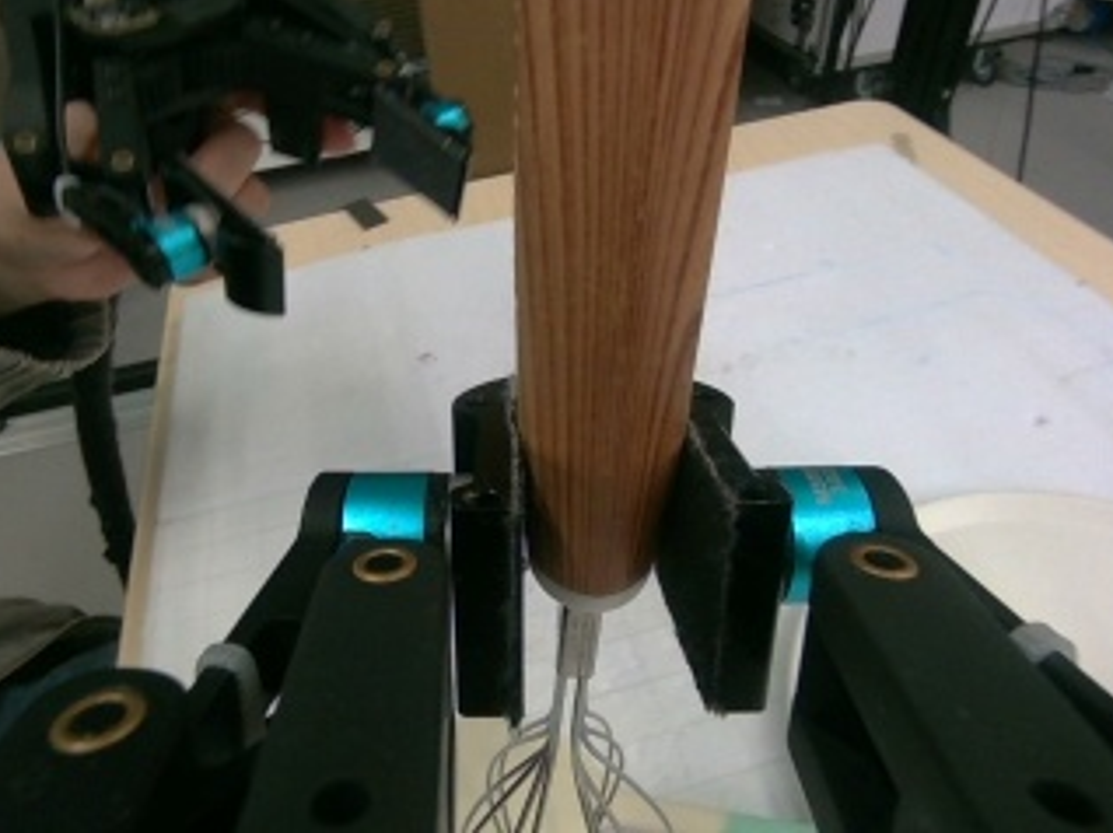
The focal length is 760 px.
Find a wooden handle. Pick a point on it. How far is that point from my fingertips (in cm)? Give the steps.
Where the fingertips would meet: pixel (568, 469), depth ≈ 11.2 cm
Wooden handle: pixel (628, 54), depth ≈ 6.5 cm
Ahead = object depth − fingertip depth = 6.5 − 11.2 = -4.7 cm
Right of the fingertips ≈ 0.1 cm
Down from the fingertips ≈ -3.9 cm
Distance = √(ahead² + right² + down²) = √((-4.7)² + 0.1² + (-3.9)²) = 6.1 cm
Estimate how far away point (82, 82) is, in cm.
21.5
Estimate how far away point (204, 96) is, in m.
0.235
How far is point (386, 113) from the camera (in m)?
0.253
